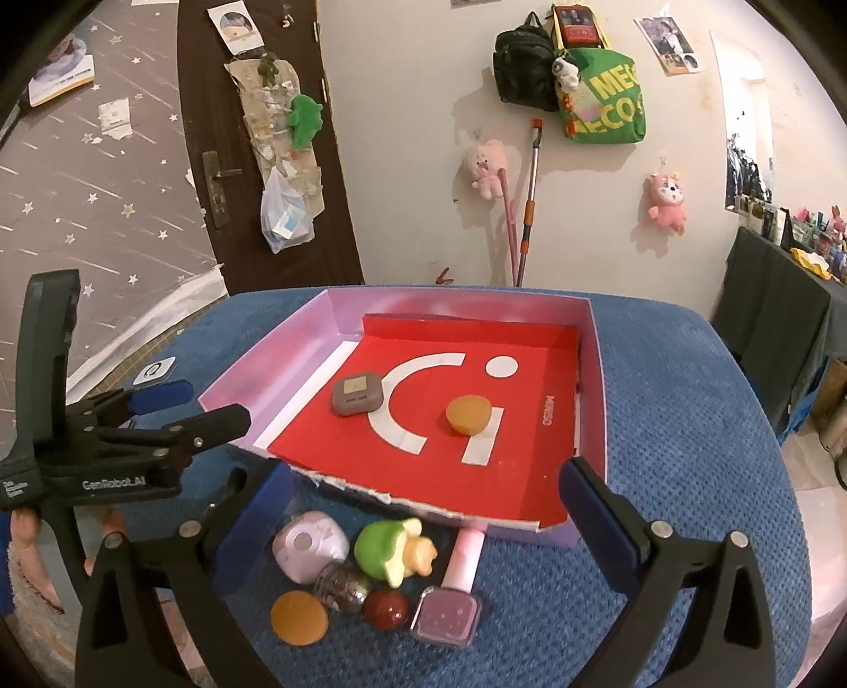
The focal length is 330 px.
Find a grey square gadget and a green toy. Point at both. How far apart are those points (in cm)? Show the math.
Grey square gadget: pixel (357, 396), depth ≈ 29.7 cm
Green toy: pixel (386, 551), depth ≈ 16.3 cm
Difference in the image plane ≈ 8.8 cm
Depth difference = 29.7 − 16.3 = 13.4 cm
Distance = √(difference in the image plane² + depth difference²) = √(8.8² + 13.4²) = 16.0 cm
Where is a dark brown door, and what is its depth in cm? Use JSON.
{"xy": [222, 133], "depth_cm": 67.8}
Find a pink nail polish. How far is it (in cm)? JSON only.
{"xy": [450, 614], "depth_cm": 13.8}
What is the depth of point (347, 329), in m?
0.424
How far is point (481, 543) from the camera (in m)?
0.180
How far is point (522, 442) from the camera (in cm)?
24.6
